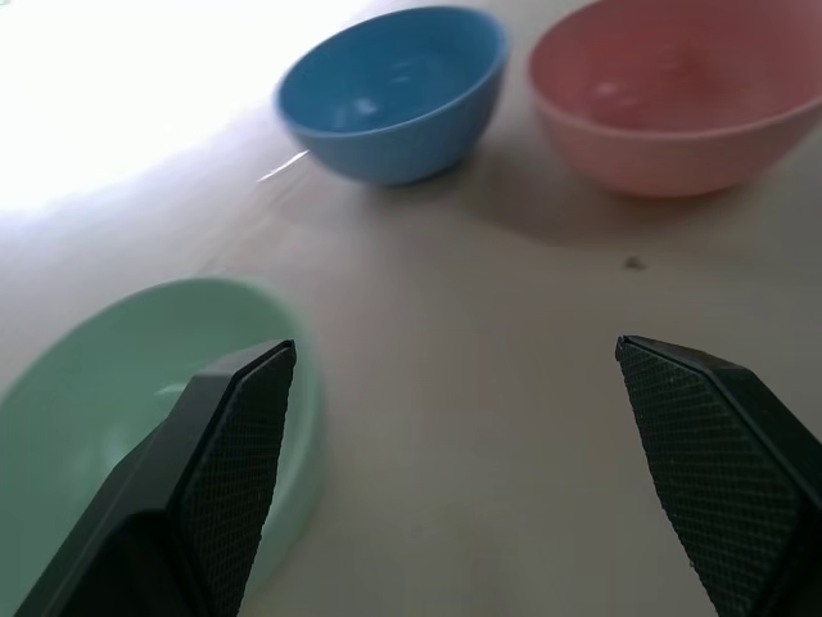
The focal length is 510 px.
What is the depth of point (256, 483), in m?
0.078
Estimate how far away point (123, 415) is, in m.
0.215
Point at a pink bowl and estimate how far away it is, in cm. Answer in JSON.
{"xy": [707, 64], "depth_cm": 25.4}
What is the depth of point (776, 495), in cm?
6.1
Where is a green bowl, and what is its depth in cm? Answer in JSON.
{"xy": [90, 427], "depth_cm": 20.6}
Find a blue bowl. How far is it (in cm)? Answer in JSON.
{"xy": [392, 99], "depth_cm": 31.9}
